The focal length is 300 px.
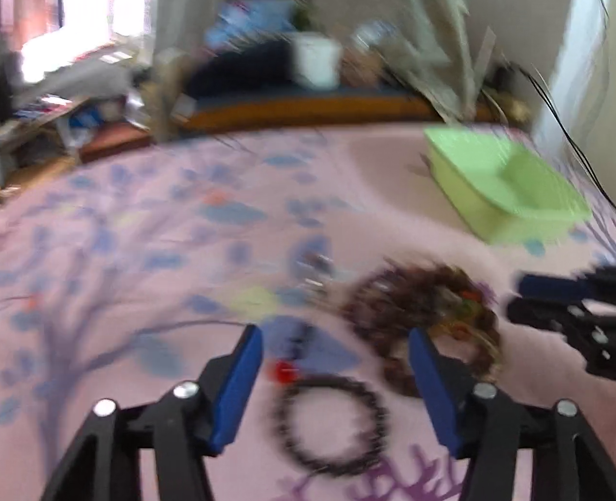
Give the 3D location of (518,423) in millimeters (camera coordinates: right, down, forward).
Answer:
(53, 44, 52)

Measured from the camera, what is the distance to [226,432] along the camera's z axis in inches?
2.73

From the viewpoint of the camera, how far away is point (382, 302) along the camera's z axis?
0.180 metres

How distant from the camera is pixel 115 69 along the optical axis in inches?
49.00

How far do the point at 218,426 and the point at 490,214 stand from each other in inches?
9.69

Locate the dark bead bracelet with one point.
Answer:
(330, 428)

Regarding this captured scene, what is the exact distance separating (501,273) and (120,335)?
1.024ft

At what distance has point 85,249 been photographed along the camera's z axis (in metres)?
0.238

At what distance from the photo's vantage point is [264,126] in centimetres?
42.4

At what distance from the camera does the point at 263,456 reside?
13.1 cm

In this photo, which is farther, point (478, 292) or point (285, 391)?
point (478, 292)

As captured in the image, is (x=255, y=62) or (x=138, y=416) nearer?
(x=138, y=416)

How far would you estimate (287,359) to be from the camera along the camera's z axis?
173 mm

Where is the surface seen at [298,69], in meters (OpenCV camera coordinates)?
(-0.020, -0.285, 0.408)

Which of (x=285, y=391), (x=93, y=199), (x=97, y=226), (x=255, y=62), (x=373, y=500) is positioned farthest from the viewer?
(x=255, y=62)

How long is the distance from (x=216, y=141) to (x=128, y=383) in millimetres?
332

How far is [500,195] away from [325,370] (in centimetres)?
30.2

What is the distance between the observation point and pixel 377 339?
0.541ft
